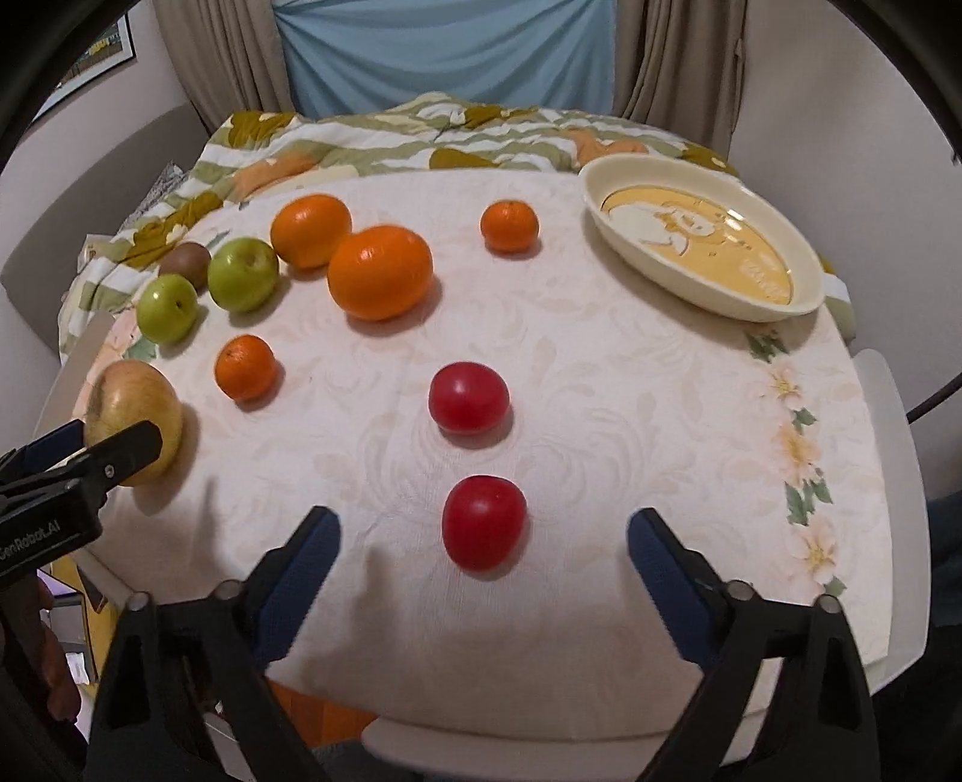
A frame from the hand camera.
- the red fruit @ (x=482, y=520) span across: 0.028 m.
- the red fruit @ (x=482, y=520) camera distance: 0.118 m.
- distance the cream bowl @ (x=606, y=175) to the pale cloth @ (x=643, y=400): 0.196 m.
